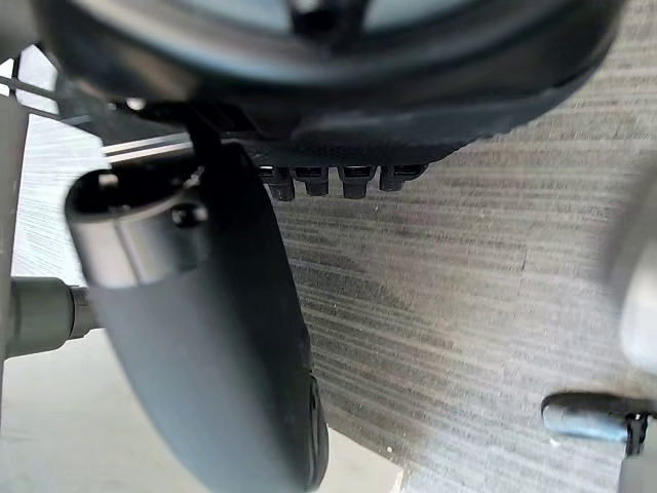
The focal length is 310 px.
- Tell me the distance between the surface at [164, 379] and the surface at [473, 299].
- 61.5 cm
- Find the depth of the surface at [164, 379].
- 5.0 cm
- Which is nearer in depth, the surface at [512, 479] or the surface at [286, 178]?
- The surface at [286, 178]
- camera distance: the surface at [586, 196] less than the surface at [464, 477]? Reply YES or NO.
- YES
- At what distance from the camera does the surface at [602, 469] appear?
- 48.3 cm
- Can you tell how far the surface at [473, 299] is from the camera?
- 58.5 cm
